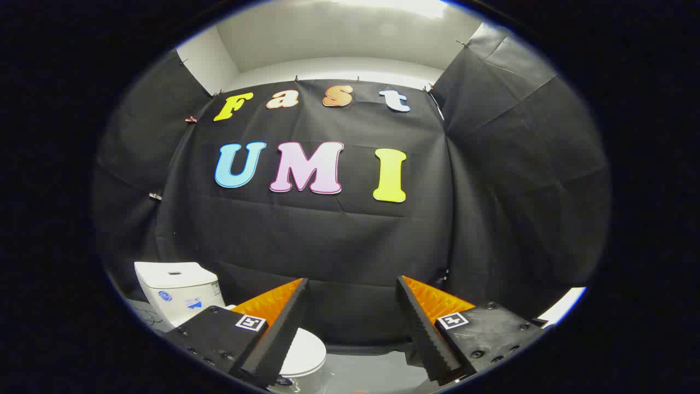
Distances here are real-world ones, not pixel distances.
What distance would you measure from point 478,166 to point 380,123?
1.899 ft

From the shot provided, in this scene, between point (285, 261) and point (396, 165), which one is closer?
point (285, 261)

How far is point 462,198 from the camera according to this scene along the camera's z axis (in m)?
0.74

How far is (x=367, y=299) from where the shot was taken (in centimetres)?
68.7

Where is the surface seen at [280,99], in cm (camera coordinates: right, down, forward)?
(-51.2, -82.5, 95.6)

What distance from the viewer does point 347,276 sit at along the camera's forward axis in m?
0.71

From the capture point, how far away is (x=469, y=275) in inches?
24.40

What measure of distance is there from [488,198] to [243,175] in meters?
1.18

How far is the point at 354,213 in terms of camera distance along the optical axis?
30.38 inches

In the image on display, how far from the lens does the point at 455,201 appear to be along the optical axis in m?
0.78

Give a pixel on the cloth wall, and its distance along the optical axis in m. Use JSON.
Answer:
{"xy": [339, 241], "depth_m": 0.744}

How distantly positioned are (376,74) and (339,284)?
165.9 centimetres

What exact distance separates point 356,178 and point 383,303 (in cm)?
67.4

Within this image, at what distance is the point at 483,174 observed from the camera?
0.63 meters

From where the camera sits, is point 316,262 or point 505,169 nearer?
point 505,169

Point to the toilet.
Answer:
(180, 295)

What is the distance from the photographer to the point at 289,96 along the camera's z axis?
0.96 metres

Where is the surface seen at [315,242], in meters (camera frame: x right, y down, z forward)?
(-0.166, 0.189, 0.739)

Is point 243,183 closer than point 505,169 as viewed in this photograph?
No
